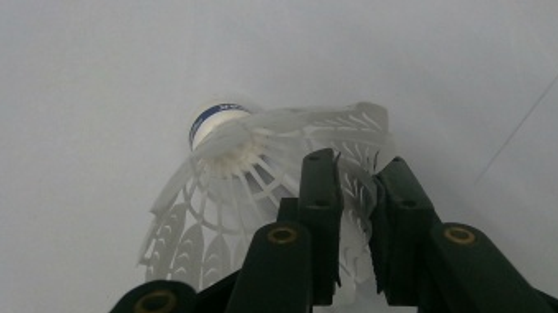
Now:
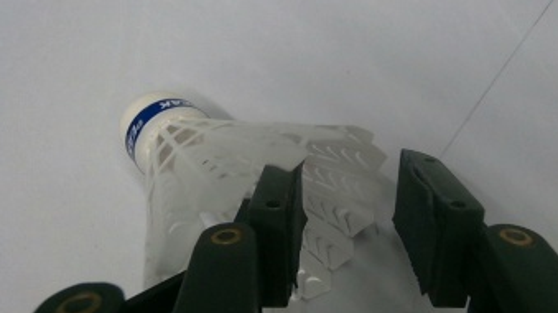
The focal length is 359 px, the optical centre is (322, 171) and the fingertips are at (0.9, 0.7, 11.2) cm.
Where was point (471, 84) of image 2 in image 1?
[509, 113]
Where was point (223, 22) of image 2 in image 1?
[281, 40]
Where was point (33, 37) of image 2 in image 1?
[107, 44]
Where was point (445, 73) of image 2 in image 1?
[484, 100]
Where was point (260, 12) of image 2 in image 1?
[316, 33]
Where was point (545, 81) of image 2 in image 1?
out of view
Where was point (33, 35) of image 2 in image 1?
[107, 43]
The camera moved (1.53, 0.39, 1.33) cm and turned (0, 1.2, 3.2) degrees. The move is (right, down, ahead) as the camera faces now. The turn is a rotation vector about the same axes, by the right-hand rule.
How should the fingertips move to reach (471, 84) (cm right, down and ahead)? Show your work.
Same point in image 1: (509, 113)
Lens distortion: small
Corrected for the turn = (509, 113) rotated by (0, -1.2, -3.2) degrees = (496, 104)
Disparity in x = 496 − 471 = 25 px
Pixels from centre = 496 − 322 = 174 px
Depth = (focal length × move right − pixels from centre × move ahead) / disparity = (359 × 1.53 − 174 × 1.33) / 25 = (549.27 − 231.42) / 25 = 317.85 / 25 = 12.7 cm
Right of the camera = (x − centre x) × depth / focal length = (471 − 322) × 12.7 / 359 = 5.3 cm
Down from the camera = (y − centre y) × depth / focal length = (84 − 171) × 12.7 / 359 = -3.1 cm
From the fingertips = (right, down, depth) − fingertips = (5.3, -3.1, 12.7) − (0.9, 0.7, 11.2) = (4.4, -3.8, 1.5) cm
If I closed now, would that point be between the fingertips? no
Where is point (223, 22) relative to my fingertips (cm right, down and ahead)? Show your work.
Same point in image 1: (281, 40)
Lens distortion: small
Corrected for the turn = (281, 40) rotated by (0, -1.2, -3.2) degrees = (266, 42)
Disparity in x = 266 − 223 = 43 px
Pixels from centre = 266 − 322 = -56 px
Depth = (focal length × move right − pixels from centre × move ahead) / disparity = (359 × 1.53 − (-56) × 1.33) / 43 = (549.27 − (-74.48)) / 43 = 623.75 / 43 = 14.5 cm
Right of the camera = (x − centre x) × depth / focal length = (223 − 322) × 14.5 / 359 = -4.0 cm
Down from the camera = (y − centre y) × depth / focal length = (22 − 171) × 14.5 / 359 = -6.0 cm
From the fingertips = (right, down, depth) − fingertips = (-4.0, -6.0, 14.5) − (0.9, 0.7, 11.2) = (-4.9, -6.7, 3.3) cm
If I closed now, would that point be between the fingertips? no
